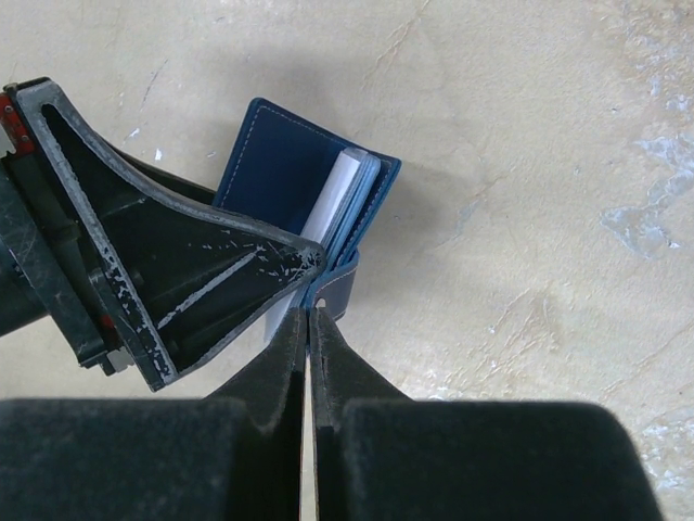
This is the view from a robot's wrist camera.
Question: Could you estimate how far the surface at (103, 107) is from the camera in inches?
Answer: I'd estimate 11.5 in.

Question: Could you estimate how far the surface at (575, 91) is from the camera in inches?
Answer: I'd estimate 9.4 in.

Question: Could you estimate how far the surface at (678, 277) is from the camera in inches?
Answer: I'd estimate 9.5 in.

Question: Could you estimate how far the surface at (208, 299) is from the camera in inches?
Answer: I'd estimate 6.8 in.

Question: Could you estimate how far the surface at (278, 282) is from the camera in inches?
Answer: I'd estimate 7.4 in.

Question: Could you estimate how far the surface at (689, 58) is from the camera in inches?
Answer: I'd estimate 9.0 in.

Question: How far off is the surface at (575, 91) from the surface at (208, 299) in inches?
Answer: Roughly 7.9 in.

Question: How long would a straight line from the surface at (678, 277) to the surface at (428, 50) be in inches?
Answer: That's roughly 6.6 in.

